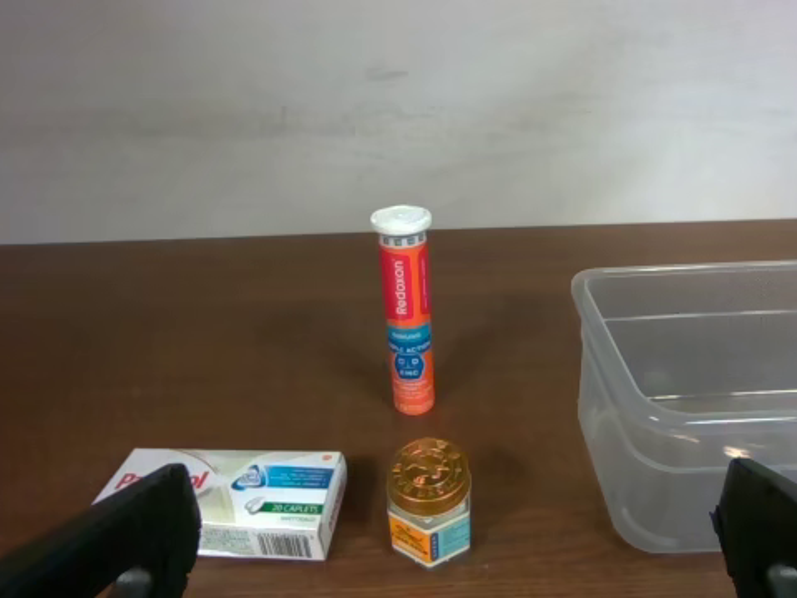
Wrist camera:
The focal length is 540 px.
<question>For a grab at the centre of this view, which way should the robot correct to get the white Panadol box seen at <268, 492>, right or left?</question>
<answer>Left.</answer>
<question>Is the white Panadol box seen at <268, 492> closer to the image's right edge than to its left edge?</question>
<answer>No.</answer>
